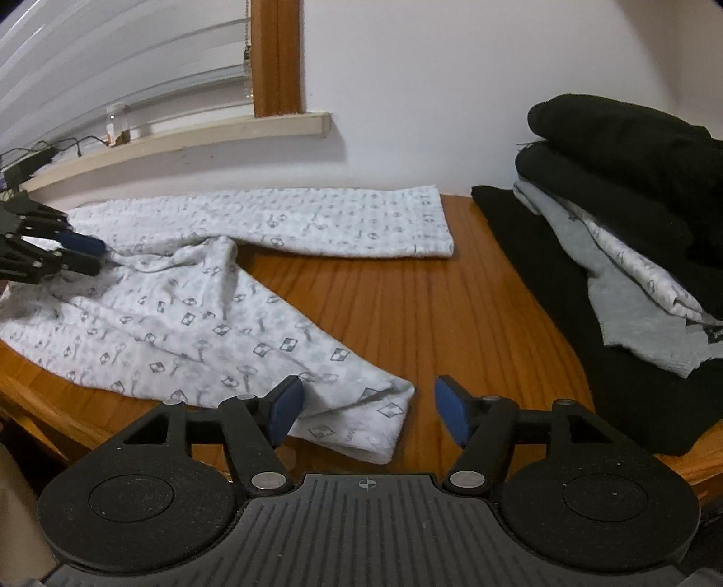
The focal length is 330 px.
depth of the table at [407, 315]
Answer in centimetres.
~24.5cm

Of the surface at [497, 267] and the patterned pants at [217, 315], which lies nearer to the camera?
the patterned pants at [217, 315]

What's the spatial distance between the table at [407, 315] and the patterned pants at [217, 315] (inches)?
~5.4in

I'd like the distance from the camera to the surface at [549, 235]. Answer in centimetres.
~32.8cm

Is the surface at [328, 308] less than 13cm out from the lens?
no

